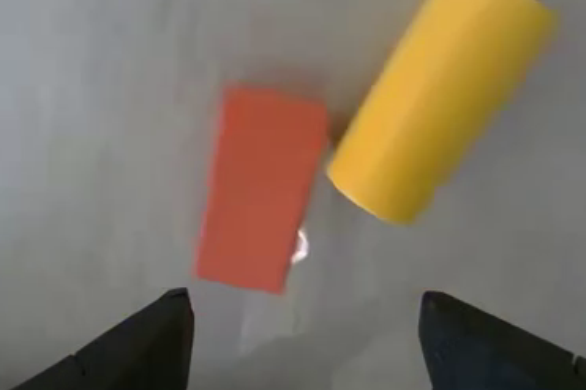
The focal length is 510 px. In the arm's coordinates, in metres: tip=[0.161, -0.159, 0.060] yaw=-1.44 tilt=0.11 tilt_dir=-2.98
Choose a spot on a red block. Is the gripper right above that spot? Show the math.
Red block: at (274, 123)
Where the gripper would land: (297, 219)
Offset right in the picture ≈ -0.007 m
Offset up in the picture ≈ 0.029 m
Picture right, in the arm's axes = (cos(yaw), sin(yaw)) = (cos(-1.44), sin(-1.44)) = (0.130, -0.991)
Picture up, in the arm's axes = (-sin(yaw), cos(yaw)) = (0.991, 0.130)
Move = offset right × picture right + offset up × picture up = -0.007 × (0.130, -0.991) + 0.029 × (0.991, 0.130) = (0.028, 0.011) m
New position = tip + move = (0.161, -0.159) + (0.028, 0.011) = (0.189, -0.148) m
Length of the move = √(0.028² + 0.011²) = 0.030 m
Lined up (within 0.02 m)? 0.030 ≥ 0.02, so no
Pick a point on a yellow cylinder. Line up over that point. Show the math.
Yellow cylinder: at (480, 30)
Where the gripper would land: (297, 219)
Offset right in the picture ≈ 0.039 m
Offset up in the picture ≈ 0.053 m
Picture right, in the arm's axes = (cos(yaw), sin(yaw)) = (cos(-1.44), sin(-1.44)) = (0.130, -0.991)
Picture up, in the arm's axes = (-sin(yaw), cos(yaw)) = (0.991, 0.130)
Move = offset right × picture right + offset up × picture up = 0.039 × (0.130, -0.991) + 0.053 × (0.991, 0.130) = (0.058, -0.032) m
New position = tip + move = (0.161, -0.159) + (0.058, -0.032) = (0.219, -0.191) m
Length of the move = √(0.058² + (-0.032)²) = 0.066 m
Lined up before moving (within 0.02 m)? 0.066 ≥ 0.02, so no
